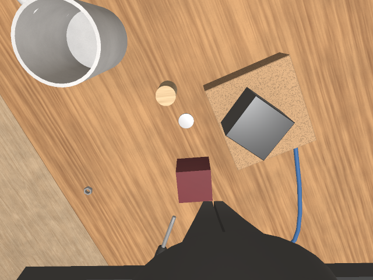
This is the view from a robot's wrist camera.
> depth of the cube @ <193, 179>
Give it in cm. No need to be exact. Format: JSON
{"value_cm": 36}
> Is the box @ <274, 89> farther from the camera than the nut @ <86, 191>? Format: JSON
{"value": false}
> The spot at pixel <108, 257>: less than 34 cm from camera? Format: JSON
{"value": false}
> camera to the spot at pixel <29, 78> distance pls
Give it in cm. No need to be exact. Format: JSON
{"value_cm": 36}
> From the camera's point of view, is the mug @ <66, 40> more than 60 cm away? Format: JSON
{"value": false}
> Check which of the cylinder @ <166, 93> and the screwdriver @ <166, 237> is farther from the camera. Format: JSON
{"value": "screwdriver"}
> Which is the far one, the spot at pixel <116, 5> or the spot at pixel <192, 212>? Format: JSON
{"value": "spot at pixel <192, 212>"}
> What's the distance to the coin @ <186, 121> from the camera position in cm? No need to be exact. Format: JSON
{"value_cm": 37}
